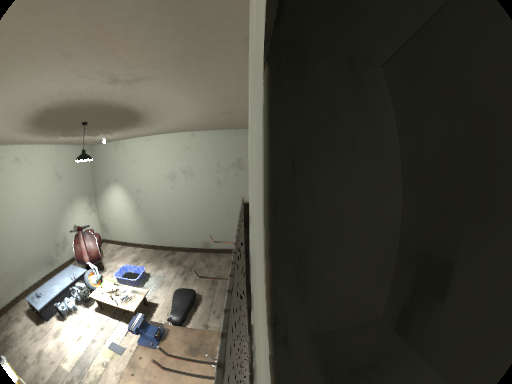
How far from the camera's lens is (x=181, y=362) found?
23.30 inches

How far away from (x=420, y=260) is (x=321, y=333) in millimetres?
211

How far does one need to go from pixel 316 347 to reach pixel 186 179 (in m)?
3.45

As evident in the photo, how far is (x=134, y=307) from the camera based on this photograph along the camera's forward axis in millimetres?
1540

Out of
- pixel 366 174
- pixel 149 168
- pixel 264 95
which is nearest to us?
pixel 366 174

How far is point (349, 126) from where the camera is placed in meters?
0.16

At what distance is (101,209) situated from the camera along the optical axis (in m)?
3.34

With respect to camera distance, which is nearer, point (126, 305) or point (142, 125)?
point (126, 305)

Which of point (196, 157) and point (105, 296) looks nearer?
point (105, 296)

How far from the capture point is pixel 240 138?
3.25 meters

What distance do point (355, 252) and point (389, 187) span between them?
0.250 feet

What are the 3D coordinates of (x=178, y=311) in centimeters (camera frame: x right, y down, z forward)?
(-93.5, 144.2, 178.5)

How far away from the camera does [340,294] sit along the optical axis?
17.4 cm

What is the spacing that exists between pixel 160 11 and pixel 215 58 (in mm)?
464

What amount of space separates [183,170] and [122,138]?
4.996 ft

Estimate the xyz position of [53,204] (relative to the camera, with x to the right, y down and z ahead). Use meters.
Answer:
(-3.823, 0.236, 1.989)

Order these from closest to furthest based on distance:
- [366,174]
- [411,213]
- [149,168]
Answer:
[411,213] < [366,174] < [149,168]

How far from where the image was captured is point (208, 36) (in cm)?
60.9

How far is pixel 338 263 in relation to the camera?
0.19 meters

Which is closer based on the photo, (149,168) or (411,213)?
(411,213)

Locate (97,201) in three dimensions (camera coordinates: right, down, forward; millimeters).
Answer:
(-3792, 227, 3307)

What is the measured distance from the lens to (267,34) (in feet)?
2.02

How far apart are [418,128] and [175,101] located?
1814 mm
